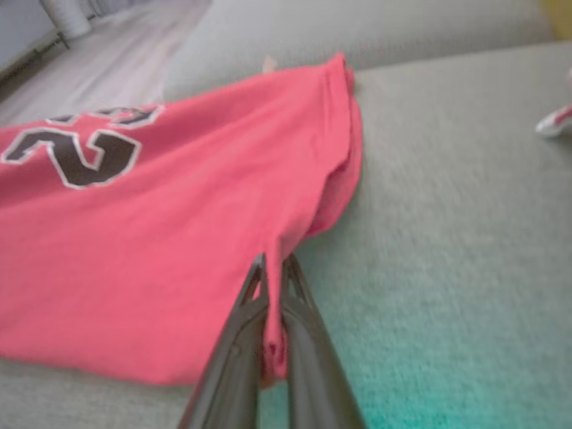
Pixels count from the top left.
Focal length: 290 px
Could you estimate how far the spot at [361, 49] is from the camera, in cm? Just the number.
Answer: 40.0
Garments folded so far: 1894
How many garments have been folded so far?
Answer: 1894 garments
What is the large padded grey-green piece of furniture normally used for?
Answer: Sitting on
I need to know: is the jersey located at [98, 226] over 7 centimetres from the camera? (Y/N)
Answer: Y.
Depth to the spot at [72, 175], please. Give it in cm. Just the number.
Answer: 17.3
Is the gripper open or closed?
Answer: The gripper is closed on the edge of the red cloth.
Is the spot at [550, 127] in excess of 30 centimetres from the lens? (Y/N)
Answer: N.
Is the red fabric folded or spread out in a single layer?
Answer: Folded over
